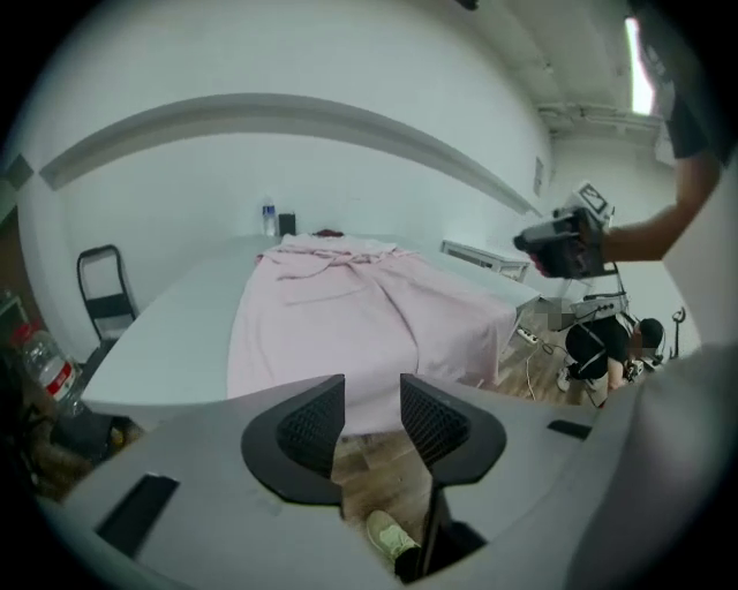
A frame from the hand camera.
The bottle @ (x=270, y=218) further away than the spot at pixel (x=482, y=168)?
nope
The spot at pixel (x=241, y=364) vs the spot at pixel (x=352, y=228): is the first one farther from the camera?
nope
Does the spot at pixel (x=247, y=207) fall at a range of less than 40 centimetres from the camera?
nope
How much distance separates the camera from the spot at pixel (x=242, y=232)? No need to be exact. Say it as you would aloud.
eighty centimetres
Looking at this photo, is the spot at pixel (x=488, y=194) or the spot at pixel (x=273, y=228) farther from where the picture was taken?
the spot at pixel (x=488, y=194)
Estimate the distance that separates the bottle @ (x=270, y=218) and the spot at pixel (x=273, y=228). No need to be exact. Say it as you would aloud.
six centimetres
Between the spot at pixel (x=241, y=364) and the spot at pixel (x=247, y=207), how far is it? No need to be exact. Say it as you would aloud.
ninety-eight centimetres
